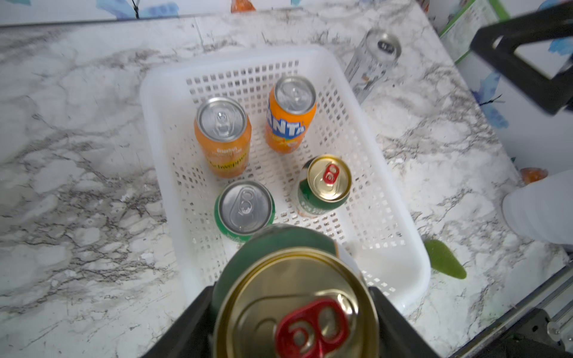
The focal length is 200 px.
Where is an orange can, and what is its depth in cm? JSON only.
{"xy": [221, 121], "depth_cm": 22.4}
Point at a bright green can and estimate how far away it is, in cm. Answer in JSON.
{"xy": [245, 203], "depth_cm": 20.8}
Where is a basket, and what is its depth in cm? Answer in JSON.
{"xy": [371, 225], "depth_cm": 30.0}
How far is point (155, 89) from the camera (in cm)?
24.0
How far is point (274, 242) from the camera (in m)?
0.079
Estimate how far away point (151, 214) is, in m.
0.293
